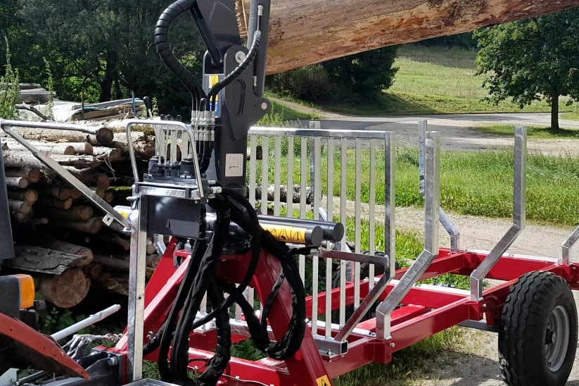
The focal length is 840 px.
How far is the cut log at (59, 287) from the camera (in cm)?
612.5
